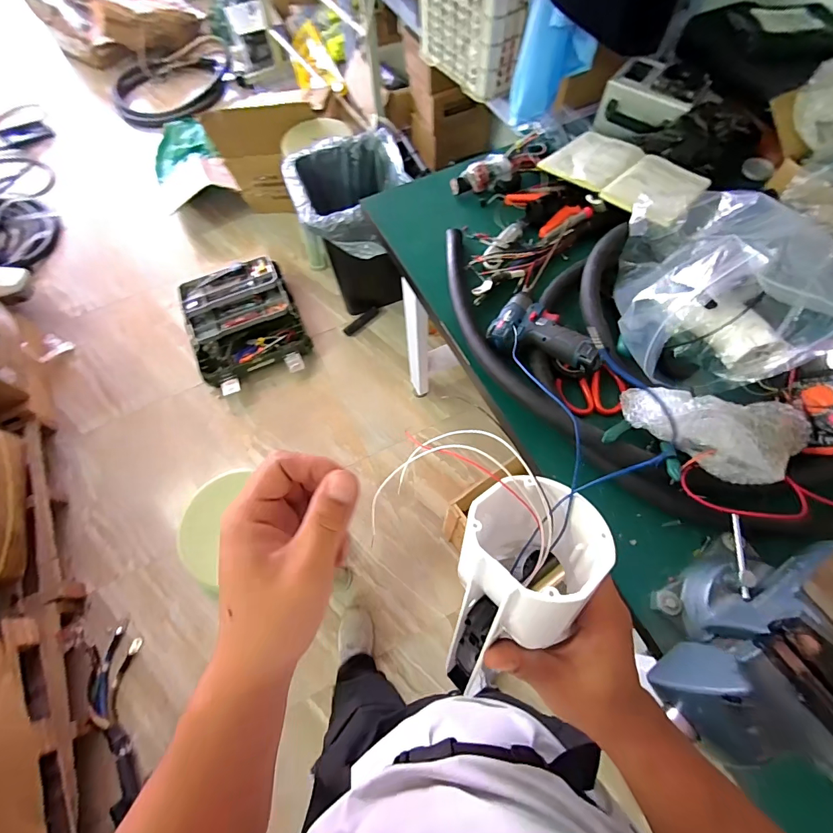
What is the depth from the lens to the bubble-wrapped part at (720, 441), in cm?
55.0
